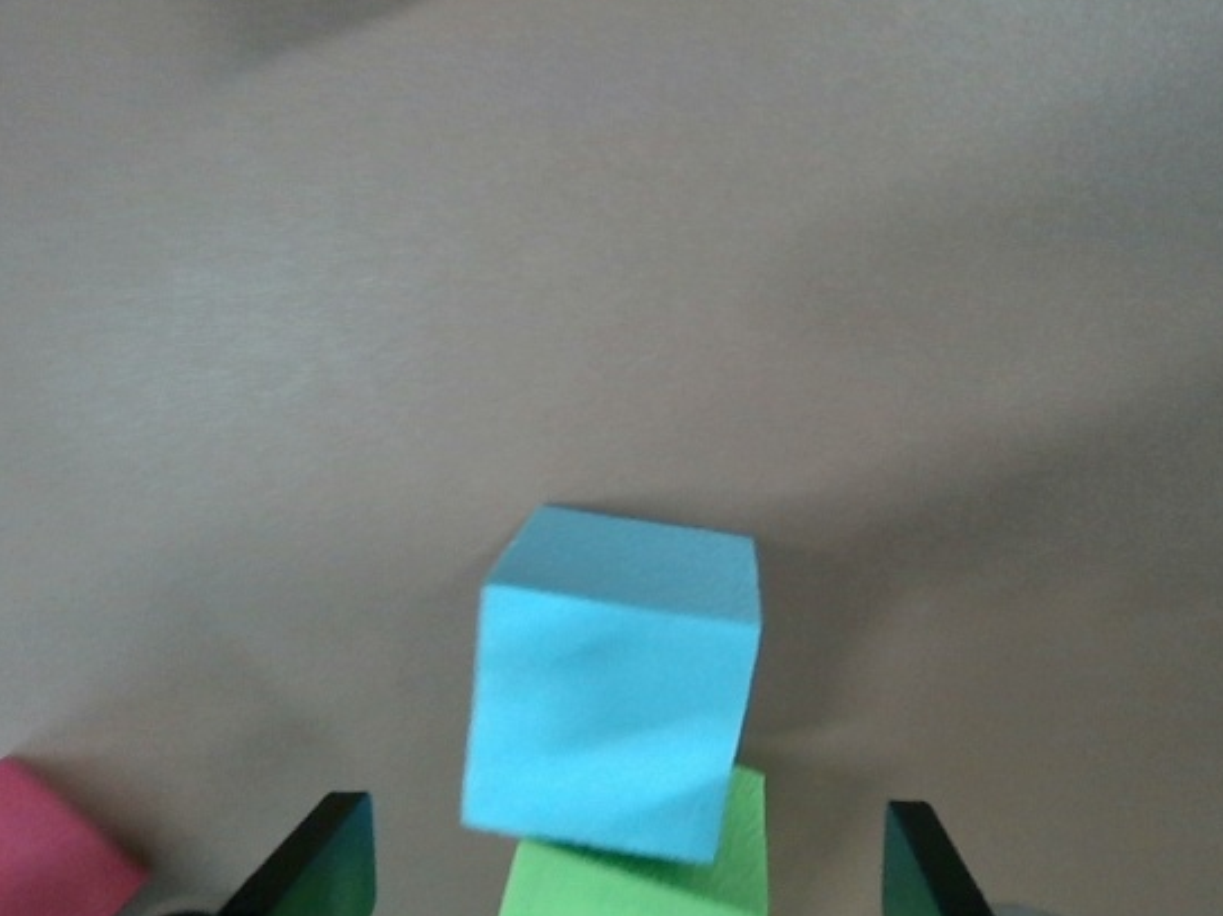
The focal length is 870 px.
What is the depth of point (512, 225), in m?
0.22
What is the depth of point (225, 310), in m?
0.23
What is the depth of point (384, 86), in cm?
21.0
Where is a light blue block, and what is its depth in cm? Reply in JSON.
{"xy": [620, 627], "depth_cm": 18.2}
